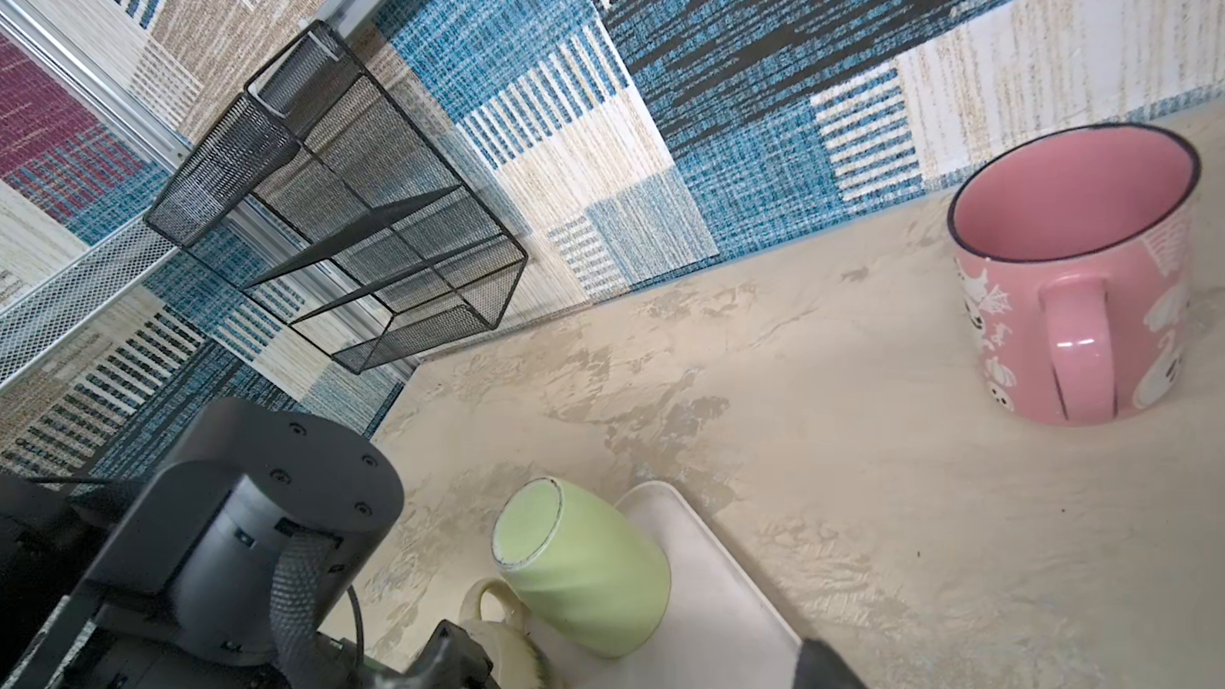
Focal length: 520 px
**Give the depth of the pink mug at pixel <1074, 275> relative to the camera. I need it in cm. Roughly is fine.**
about 21 cm

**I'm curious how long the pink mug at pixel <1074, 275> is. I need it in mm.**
about 138 mm

